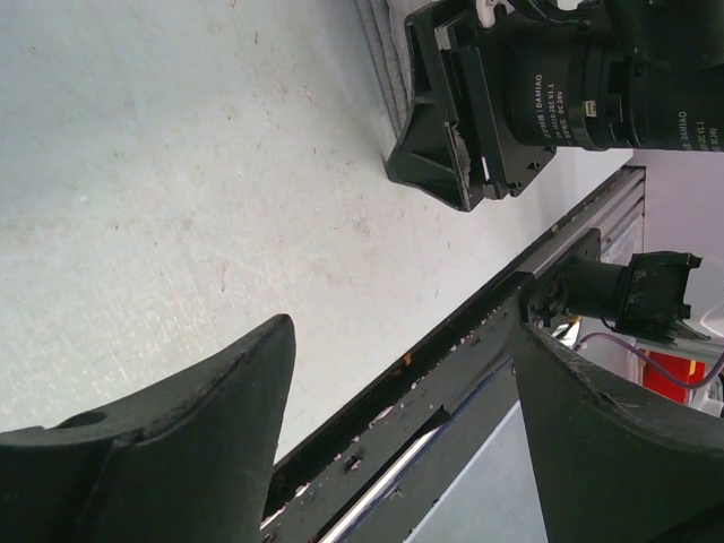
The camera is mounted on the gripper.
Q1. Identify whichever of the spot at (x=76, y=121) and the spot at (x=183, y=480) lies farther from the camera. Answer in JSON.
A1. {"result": "spot at (x=76, y=121)"}

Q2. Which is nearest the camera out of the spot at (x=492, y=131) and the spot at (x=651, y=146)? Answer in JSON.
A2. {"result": "spot at (x=651, y=146)"}

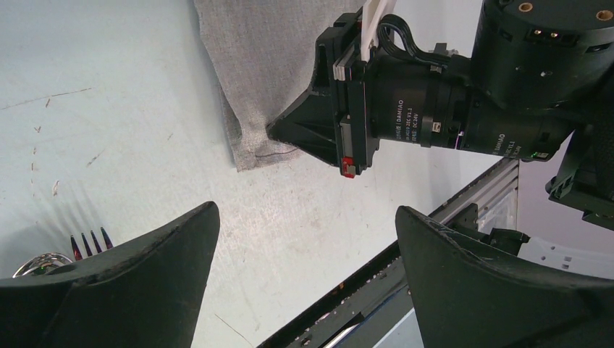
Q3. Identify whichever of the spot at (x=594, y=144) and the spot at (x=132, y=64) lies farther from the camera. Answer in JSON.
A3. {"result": "spot at (x=132, y=64)"}

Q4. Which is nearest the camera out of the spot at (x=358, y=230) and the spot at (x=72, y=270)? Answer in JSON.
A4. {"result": "spot at (x=72, y=270)"}

